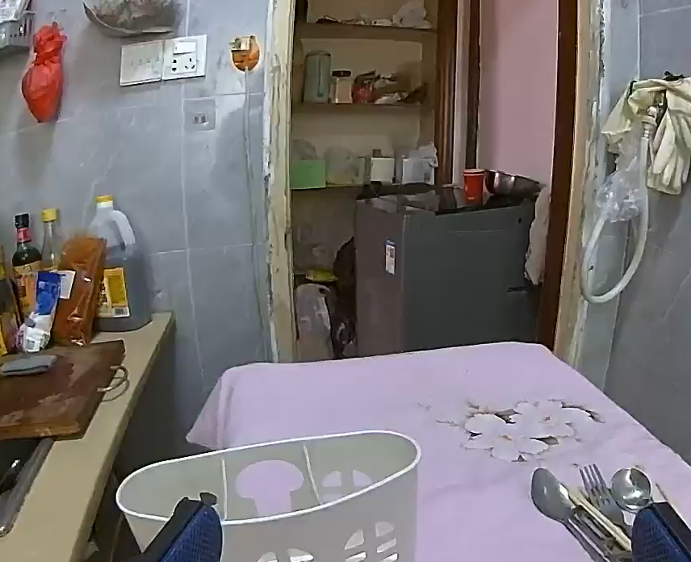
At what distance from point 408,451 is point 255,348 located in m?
0.781

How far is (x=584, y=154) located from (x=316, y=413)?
90.2 cm

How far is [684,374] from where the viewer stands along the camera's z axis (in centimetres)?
89.3

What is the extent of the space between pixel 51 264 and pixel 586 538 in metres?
0.992

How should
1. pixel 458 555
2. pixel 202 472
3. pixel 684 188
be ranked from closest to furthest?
pixel 202 472 < pixel 458 555 < pixel 684 188

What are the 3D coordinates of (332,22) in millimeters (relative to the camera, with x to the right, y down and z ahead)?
(-100, -1200, 2085)

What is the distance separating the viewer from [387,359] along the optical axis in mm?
708

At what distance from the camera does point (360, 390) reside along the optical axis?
626 mm

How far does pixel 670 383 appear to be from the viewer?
36.95 inches

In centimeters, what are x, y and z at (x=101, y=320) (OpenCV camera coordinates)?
(-46.6, 5.6, 86.3)

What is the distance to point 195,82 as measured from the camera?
2.908ft

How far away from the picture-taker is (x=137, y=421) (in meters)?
1.008

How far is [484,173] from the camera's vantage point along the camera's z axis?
1565mm

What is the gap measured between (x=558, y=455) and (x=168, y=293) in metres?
0.788

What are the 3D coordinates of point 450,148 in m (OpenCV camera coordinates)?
(0.462, -0.620, 2.202)

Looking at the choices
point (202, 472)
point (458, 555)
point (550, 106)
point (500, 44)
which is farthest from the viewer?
point (500, 44)

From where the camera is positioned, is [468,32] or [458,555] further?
[468,32]

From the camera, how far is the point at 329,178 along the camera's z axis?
7.243ft

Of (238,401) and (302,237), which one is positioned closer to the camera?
(238,401)

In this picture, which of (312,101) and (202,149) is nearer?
(202,149)

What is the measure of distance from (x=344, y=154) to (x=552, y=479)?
2.053 metres

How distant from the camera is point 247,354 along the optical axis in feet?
3.410

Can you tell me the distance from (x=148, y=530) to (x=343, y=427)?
0.329 metres
